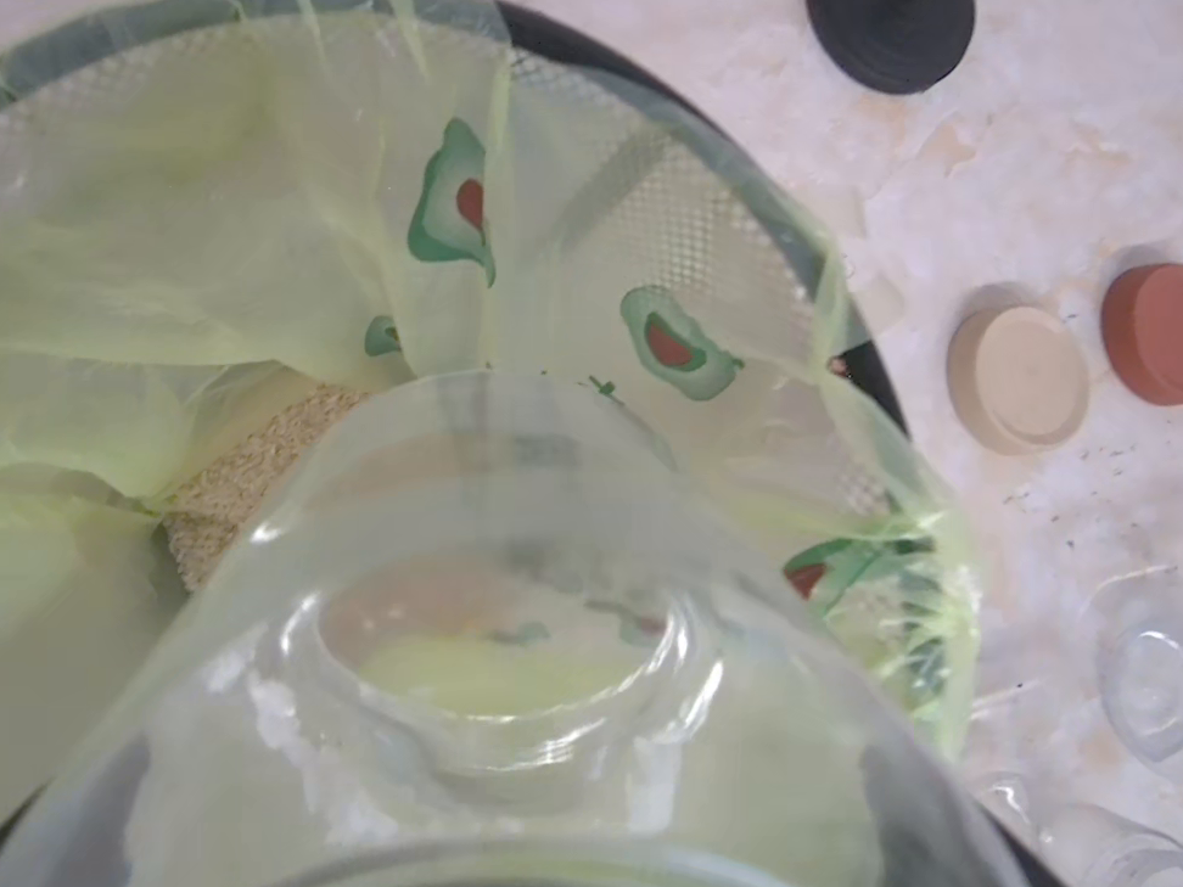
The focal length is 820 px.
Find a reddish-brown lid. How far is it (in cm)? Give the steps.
Position in the image: (1167, 327)
Endpoints: (1161, 264), (1177, 404)
Span in the image = √((1177 − 1161)² + (404 − 264)²) = 141 px
Real span ≈ 8.1 cm
Depth = focal length × real span ÷ span in the image = 820 × 8.1 ÷ 141 = 47.1 cm
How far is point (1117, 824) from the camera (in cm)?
46.7
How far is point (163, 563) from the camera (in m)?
0.331
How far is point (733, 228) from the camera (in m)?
0.175
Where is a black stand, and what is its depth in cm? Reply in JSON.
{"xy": [892, 3], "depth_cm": 49.9}
